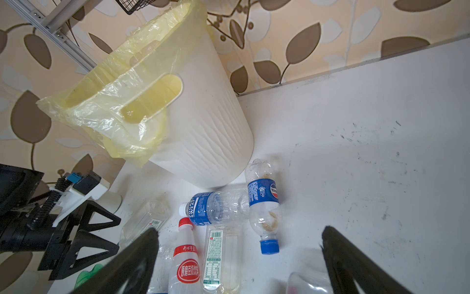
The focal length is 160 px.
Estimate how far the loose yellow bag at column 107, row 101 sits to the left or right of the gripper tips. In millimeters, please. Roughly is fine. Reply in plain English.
Probably 157 mm left.
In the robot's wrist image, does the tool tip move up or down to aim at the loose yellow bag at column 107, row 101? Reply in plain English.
Move up in the image.
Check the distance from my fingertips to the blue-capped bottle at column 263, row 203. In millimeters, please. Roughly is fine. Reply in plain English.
Approximately 206 mm.
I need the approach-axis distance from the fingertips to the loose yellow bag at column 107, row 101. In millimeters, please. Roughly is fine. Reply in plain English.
130 mm along the approach axis.
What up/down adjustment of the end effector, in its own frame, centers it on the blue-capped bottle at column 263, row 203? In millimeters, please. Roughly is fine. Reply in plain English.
Shift 130 mm down.
